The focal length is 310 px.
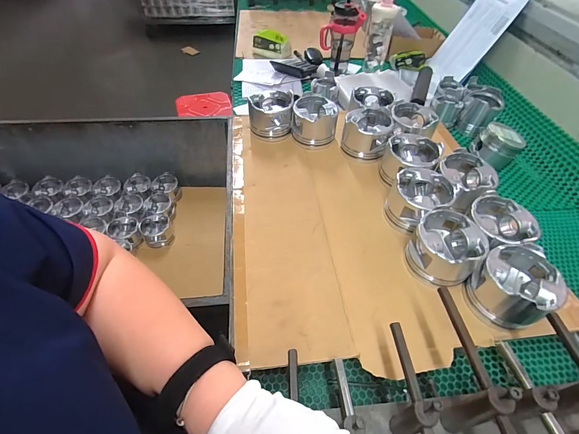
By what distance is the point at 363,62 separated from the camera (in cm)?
132.5

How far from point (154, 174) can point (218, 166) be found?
281 mm

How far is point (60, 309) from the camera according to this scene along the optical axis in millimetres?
208

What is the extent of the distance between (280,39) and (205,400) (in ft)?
4.38

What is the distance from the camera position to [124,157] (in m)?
1.29

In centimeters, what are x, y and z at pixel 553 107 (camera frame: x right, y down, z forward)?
(84.9, -35.1, 99.5)

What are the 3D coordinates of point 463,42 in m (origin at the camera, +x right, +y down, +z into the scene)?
(0.669, -0.674, 1.192)

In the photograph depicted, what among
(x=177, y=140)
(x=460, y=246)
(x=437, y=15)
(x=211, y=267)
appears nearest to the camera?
(x=460, y=246)

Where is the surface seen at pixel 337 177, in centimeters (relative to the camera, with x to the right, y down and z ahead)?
(10.6, -8.6, 67.9)

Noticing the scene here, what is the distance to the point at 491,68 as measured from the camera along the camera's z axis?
1.11 meters

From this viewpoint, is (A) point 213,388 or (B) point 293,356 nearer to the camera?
(A) point 213,388

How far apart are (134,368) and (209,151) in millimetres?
1169

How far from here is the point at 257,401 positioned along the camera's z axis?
0.27 metres

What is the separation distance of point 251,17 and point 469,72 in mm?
1238

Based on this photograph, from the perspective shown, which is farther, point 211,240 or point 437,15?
point 437,15

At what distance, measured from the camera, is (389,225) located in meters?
0.59

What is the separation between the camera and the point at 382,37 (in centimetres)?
118.2

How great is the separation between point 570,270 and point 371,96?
2.058 feet

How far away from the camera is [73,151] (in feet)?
4.06

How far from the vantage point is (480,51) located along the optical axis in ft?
3.59

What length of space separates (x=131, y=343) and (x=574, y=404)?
456 millimetres

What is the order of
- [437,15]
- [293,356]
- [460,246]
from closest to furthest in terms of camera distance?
[293,356]
[460,246]
[437,15]
